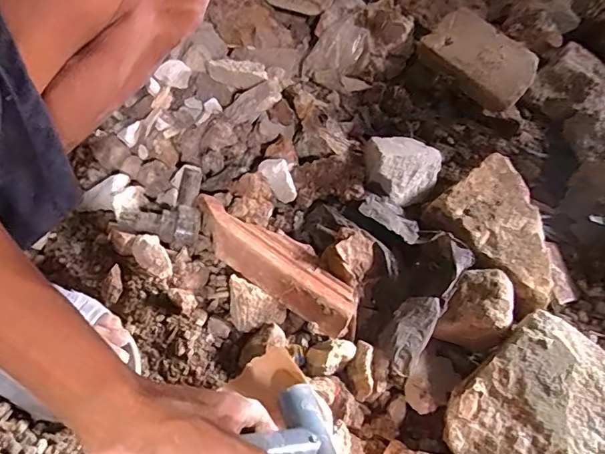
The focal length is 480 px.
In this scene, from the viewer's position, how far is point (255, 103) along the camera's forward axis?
0.577 m

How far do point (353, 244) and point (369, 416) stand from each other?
18.0 cm

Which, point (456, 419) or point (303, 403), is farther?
point (456, 419)

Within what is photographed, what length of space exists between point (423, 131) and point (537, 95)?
0.224 metres

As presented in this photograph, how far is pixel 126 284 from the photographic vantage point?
1.645 ft

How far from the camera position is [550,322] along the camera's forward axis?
1.588 feet

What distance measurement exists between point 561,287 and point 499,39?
38.2cm

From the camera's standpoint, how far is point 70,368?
0.279m

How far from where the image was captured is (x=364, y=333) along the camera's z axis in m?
0.535

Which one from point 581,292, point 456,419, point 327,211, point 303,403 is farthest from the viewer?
point 581,292

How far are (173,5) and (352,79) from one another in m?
0.414

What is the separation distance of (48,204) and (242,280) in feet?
0.677

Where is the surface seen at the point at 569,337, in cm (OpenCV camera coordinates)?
(26.8, 11.1, 47.7)

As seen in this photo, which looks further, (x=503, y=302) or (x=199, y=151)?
(x=199, y=151)

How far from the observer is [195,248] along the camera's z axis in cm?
52.9

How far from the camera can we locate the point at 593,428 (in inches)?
17.33

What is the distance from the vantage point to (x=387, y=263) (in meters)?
0.526

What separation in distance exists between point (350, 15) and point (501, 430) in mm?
627

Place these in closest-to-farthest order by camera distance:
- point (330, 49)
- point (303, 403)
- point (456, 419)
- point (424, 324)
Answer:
point (303, 403), point (456, 419), point (424, 324), point (330, 49)

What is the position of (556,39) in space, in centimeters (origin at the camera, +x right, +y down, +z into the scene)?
(42.1, -31.2, 79.0)

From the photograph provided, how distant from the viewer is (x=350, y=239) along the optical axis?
0.517 metres

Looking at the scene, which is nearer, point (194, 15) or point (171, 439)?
point (171, 439)

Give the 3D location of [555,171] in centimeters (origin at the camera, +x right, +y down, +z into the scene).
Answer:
(37.9, -8.3, 71.3)
